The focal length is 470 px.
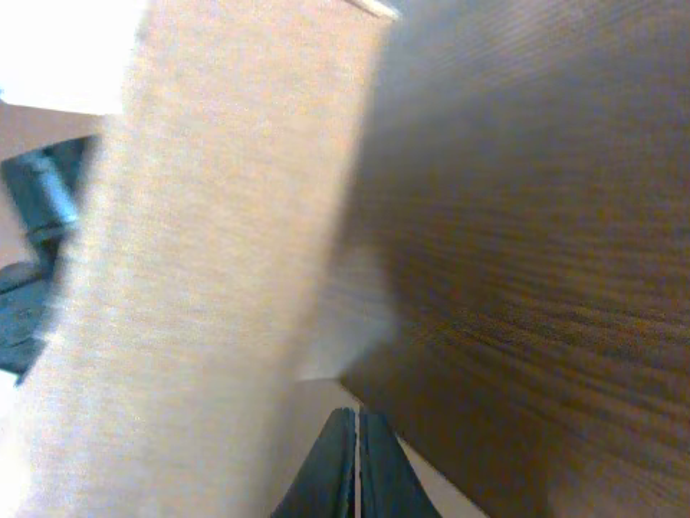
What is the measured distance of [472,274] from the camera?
0.174m

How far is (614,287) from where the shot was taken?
11.9 centimetres

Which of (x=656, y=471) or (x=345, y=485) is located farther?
(x=656, y=471)

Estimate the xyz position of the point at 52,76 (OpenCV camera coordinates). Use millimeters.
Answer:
(-422, -263, 680)

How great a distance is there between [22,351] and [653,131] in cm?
38.8

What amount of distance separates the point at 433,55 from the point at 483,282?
0.104 m

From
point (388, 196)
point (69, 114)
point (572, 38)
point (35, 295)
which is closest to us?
point (572, 38)

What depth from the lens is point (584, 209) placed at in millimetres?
128

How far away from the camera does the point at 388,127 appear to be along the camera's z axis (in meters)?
0.239

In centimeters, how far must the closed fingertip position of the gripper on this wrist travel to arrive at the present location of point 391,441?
2.0

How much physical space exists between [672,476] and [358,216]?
195mm

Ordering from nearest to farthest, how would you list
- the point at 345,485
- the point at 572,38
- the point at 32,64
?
the point at 345,485 → the point at 572,38 → the point at 32,64

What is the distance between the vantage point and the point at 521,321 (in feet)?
0.492

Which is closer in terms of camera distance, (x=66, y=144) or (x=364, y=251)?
(x=364, y=251)

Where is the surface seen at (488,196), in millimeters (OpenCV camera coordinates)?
(52, -23, 167)

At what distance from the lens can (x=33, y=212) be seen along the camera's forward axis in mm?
335

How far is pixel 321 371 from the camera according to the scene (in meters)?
0.321

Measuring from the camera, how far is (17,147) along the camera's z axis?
2.738ft

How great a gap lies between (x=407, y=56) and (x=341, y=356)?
174 mm

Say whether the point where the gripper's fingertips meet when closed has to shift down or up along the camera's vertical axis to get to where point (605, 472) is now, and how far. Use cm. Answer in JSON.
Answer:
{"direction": "down", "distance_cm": 2.2}

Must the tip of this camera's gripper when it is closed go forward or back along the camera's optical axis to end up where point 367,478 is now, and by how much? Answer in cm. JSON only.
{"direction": "back", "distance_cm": 2.8}

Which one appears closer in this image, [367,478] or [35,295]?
[367,478]

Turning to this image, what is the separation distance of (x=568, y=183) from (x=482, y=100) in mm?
54

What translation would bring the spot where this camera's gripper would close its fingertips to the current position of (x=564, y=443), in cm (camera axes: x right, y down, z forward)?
(6.1, 1.9, 3.8)

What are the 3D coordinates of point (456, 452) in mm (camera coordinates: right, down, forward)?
(43, 75, 179)

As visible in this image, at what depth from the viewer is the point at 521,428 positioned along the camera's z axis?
14.8 centimetres

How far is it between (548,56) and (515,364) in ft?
0.322
